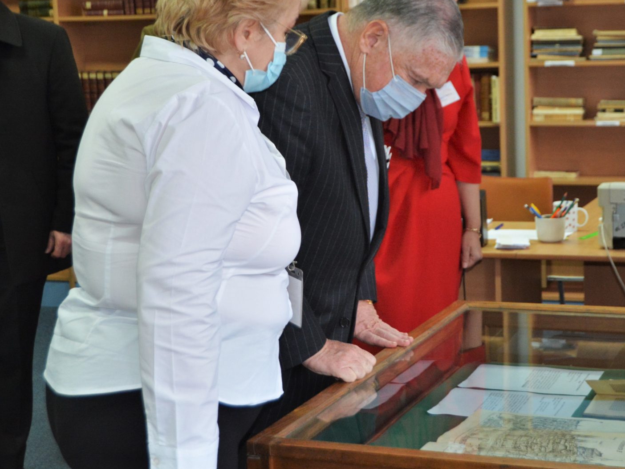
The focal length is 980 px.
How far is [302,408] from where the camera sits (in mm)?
1486

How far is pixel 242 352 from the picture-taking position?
1403mm

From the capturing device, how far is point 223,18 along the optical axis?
1.37 meters

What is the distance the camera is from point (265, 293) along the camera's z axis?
1421 millimetres

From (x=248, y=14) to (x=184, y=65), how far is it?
122mm

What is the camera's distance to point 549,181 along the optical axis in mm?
4525

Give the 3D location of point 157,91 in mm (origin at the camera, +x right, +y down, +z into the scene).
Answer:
(-202, -186, 1283)

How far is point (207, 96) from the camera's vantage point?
1263mm

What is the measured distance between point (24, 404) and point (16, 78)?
1073mm

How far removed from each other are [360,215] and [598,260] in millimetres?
1902

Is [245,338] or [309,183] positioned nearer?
[245,338]

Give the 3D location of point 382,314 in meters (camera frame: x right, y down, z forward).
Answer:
(0.20, 0.22, 2.73)

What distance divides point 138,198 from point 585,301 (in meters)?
3.04

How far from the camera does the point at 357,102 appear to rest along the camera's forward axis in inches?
75.3

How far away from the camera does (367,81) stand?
1909 mm

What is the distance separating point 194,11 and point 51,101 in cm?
198

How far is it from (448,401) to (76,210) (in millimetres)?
694

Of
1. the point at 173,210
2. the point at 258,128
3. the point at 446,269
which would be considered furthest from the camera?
the point at 446,269

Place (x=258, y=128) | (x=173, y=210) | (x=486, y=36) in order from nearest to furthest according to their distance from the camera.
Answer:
(x=173, y=210) → (x=258, y=128) → (x=486, y=36)

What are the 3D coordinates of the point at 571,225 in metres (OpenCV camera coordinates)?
(1.04, -0.04, 3.87)

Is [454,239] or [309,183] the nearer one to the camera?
[309,183]

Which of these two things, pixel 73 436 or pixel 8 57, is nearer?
pixel 73 436

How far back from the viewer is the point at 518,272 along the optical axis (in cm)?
384
